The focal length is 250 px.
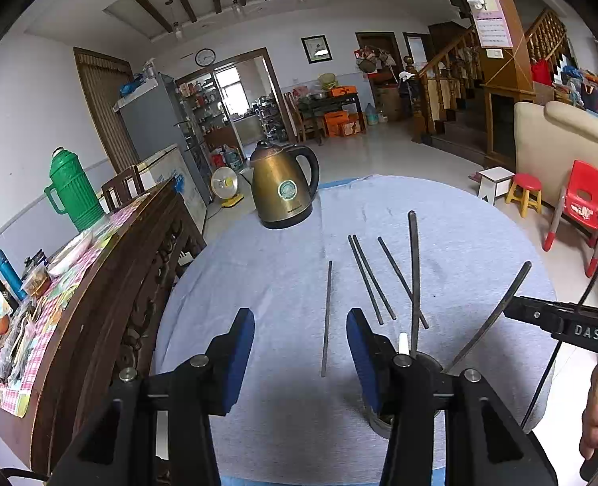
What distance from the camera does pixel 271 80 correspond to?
3793mm

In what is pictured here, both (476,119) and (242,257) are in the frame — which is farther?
(476,119)

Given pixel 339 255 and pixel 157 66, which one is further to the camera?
pixel 157 66

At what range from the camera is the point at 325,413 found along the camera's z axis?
25.6 centimetres

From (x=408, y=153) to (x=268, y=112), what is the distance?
301.9cm

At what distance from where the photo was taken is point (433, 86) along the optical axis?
231.0cm

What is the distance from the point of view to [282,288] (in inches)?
18.65

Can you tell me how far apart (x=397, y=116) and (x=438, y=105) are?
5.746 feet

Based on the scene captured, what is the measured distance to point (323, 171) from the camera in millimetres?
2732

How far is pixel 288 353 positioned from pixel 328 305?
10.7cm

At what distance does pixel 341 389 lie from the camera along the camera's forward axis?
0.280 metres

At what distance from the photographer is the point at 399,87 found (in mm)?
2453

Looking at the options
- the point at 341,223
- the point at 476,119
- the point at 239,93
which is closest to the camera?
the point at 341,223

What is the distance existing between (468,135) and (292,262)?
2841 millimetres

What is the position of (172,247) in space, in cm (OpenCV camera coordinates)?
(-41.0, 1.3, 71.8)

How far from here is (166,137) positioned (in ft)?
7.719

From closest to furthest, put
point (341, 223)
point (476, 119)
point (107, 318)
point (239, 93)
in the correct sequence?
1. point (107, 318)
2. point (341, 223)
3. point (476, 119)
4. point (239, 93)

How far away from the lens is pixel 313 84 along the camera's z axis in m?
3.929

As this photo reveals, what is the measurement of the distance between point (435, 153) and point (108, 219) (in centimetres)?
304.9

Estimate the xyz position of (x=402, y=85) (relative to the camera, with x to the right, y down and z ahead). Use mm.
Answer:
(1303, -1997, 2415)

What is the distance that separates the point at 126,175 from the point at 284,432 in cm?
142.7

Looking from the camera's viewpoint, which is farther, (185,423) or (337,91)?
(337,91)

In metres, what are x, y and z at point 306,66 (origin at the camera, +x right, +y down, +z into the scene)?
(0.141, -3.322, 3.735)
